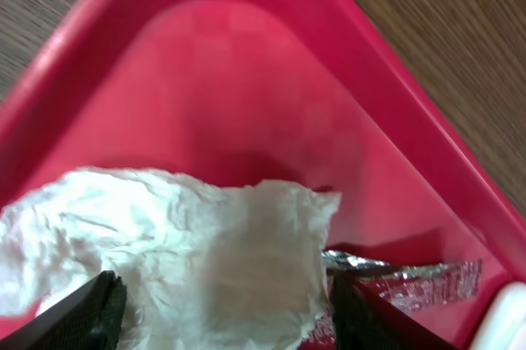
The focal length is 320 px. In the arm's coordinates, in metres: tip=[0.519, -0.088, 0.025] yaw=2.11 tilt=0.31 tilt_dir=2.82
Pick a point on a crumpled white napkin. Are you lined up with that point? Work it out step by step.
Crumpled white napkin: at (169, 244)
Where the gripper would land: (216, 265)
Error right in the picture ≈ -0.015 m
Error up in the picture ≈ 0.006 m
Picture right, in the arm's axes = (cos(yaw), sin(yaw)) = (cos(2.11), sin(2.11)) = (-0.513, 0.858)
Picture up, in the arm's axes = (-sin(yaw), cos(yaw)) = (-0.858, -0.513)
Move = error right × picture right + error up × picture up = -0.015 × (-0.513, 0.858) + 0.006 × (-0.858, -0.513) = (0.003, -0.016) m
Target = tip + move = (0.519, -0.088) + (0.003, -0.016) = (0.522, -0.104) m
Distance to move = √(0.003² + (-0.016)²) = 0.016 m
Lined up (within 0.02 m)? 0.016 < 0.02, so yes
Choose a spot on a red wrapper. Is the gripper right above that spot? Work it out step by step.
Red wrapper: at (412, 277)
Where the gripper would land: (216, 265)
Error right in the picture ≈ 0.097 m
Error up in the picture ≈ -0.027 m
Picture right, in the arm's axes = (cos(yaw), sin(yaw)) = (cos(2.11), sin(2.11)) = (-0.513, 0.858)
Picture up, in the arm's axes = (-sin(yaw), cos(yaw)) = (-0.858, -0.513)
Move = error right × picture right + error up × picture up = 0.097 × (-0.513, 0.858) + (-0.027) × (-0.858, -0.513) = (-0.027, 0.097) m
Target = tip + move = (0.519, -0.088) + (-0.027, 0.097) = (0.492, 0.009) m
Distance to move = √((-0.027)² + 0.097²) = 0.101 m
Lined up (within 0.02 m)? 0.101 ≥ 0.02, so no
